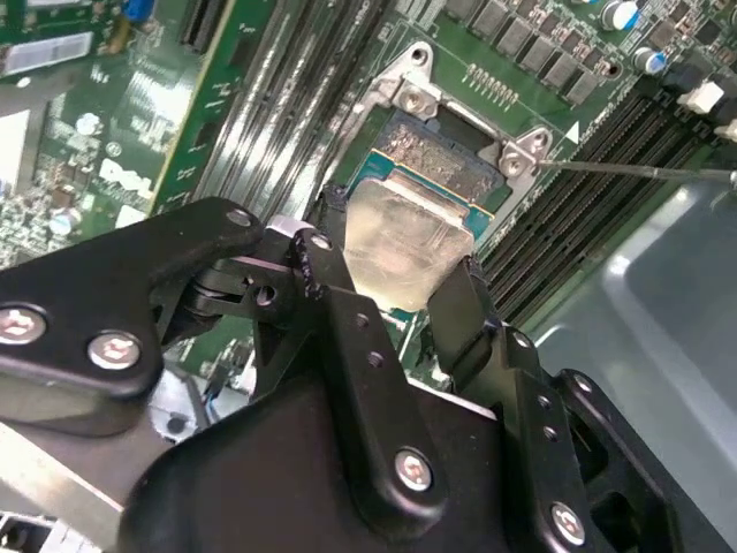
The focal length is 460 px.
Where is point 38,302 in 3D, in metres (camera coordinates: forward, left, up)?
(0.060, 0.044, -0.004)

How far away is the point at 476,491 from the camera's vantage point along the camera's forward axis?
0.237 ft

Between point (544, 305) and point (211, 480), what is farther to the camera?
point (544, 305)

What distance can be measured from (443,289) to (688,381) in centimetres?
8.8

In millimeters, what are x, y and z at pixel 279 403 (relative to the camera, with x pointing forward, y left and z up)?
(69, 13, -20)

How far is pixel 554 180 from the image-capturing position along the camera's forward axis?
18.2 centimetres

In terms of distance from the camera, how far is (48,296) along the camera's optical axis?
0.203 ft

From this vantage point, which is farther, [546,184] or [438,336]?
[546,184]

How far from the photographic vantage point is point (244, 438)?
6.1cm

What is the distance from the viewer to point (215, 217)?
100mm

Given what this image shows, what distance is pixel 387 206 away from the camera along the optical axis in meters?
0.139

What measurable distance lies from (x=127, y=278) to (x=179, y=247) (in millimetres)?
15

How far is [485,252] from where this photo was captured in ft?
0.659

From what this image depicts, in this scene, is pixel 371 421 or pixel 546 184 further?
pixel 546 184

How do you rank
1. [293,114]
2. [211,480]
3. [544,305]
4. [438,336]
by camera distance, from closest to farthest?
[211,480] < [438,336] < [293,114] < [544,305]

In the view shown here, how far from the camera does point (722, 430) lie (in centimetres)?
13.6

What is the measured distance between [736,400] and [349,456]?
0.449ft

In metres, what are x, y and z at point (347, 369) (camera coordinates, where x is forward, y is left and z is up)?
(0.073, 0.003, -0.015)

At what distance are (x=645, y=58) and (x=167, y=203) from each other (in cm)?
17.2

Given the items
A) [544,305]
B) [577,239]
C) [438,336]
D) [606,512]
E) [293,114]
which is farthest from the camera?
[544,305]

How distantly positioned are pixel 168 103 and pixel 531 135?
0.135m

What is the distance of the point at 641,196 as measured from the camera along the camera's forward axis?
7.26 inches

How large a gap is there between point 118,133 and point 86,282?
0.129m
